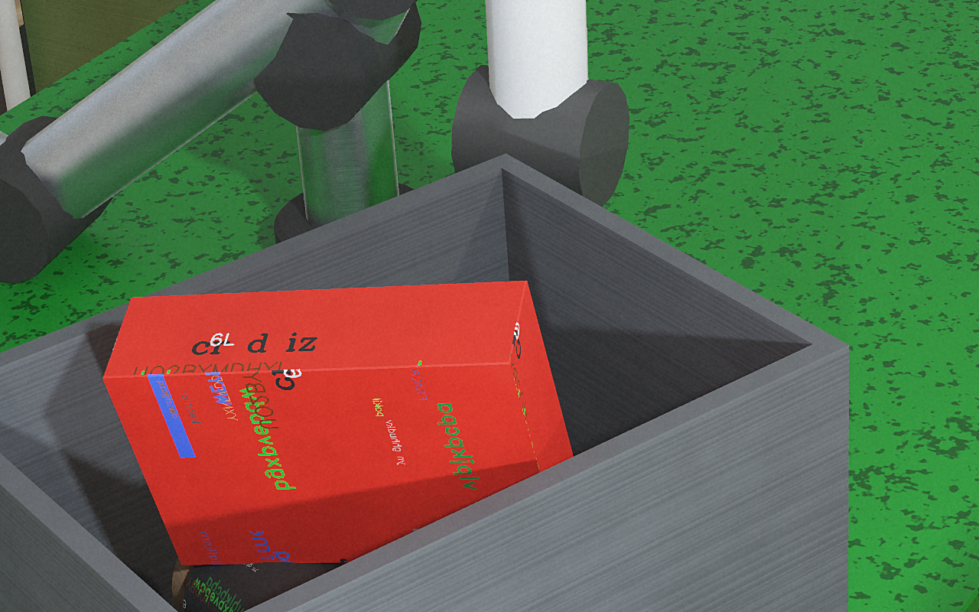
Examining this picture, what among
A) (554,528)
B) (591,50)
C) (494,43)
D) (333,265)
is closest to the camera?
(554,528)

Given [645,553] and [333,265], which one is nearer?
[645,553]

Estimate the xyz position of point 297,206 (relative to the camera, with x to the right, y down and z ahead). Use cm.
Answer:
(-14.1, -7.3, 197.2)

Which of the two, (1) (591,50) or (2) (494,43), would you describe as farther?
(1) (591,50)

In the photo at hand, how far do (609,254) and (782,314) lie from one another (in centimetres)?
13.9

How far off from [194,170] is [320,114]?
274 mm

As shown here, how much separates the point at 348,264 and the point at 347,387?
24.0cm

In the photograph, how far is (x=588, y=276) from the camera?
1564mm

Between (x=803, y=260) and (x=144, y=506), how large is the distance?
59.3 cm

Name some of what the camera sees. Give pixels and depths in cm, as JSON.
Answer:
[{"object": "box", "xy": [331, 413], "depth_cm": 134.2}]

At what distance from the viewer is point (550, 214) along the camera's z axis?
1575mm

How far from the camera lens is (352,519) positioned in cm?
139.7

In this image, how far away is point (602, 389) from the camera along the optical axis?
5.236ft

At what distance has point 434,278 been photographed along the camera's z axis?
160.3cm

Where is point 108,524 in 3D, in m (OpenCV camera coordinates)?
(-0.215, 0.124, 1.525)

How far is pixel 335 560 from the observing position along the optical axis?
142.3 centimetres

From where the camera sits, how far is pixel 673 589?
1.393 metres

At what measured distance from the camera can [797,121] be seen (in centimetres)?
211.7
